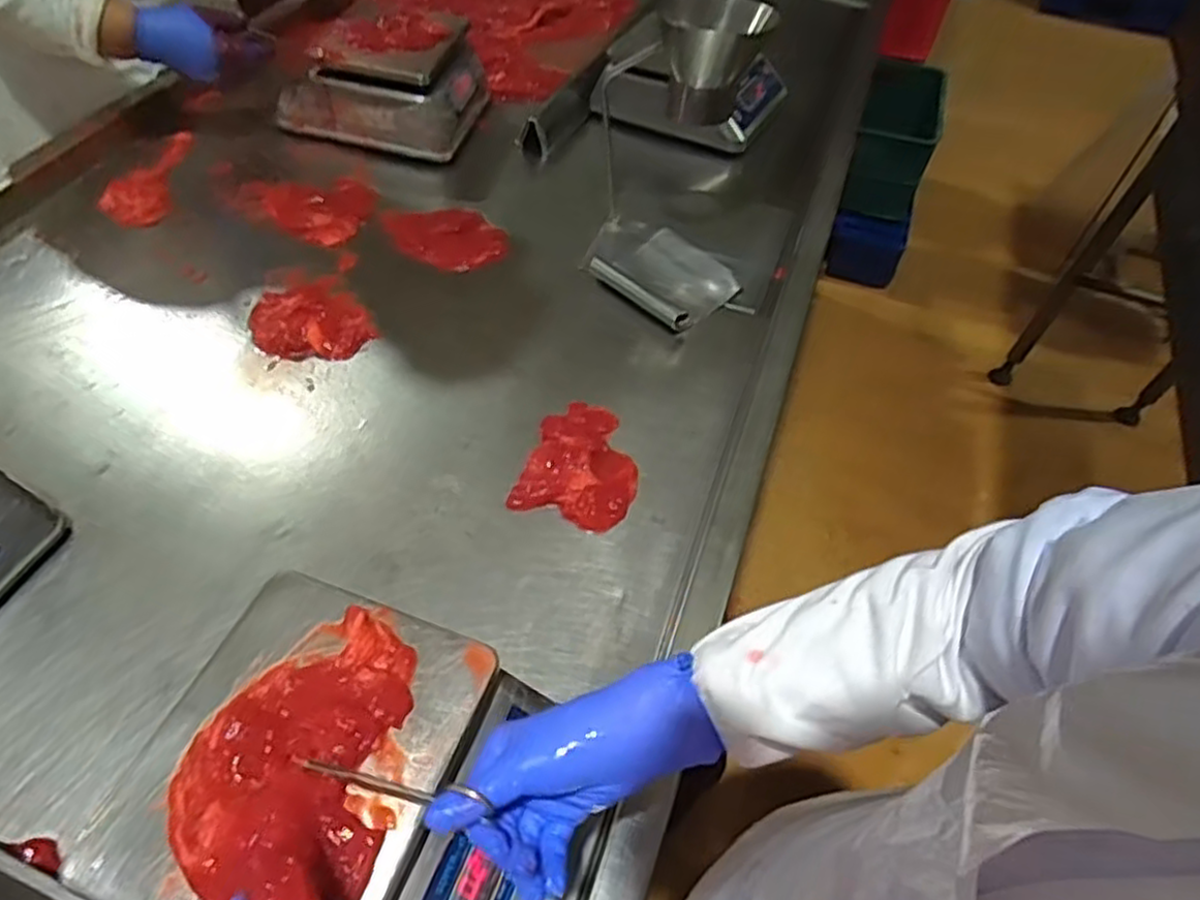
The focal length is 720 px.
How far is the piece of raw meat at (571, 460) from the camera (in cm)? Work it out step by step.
Opposite edges: (611, 412), (562, 516)
Physical size ≈ 12.2 cm
Size in the image = √((611 − 562)² + (516 − 412)²) = 115 px
Depth = focal length × physical size ÷ size in the image = 720 × 12.2 ÷ 115 = 76.4 cm
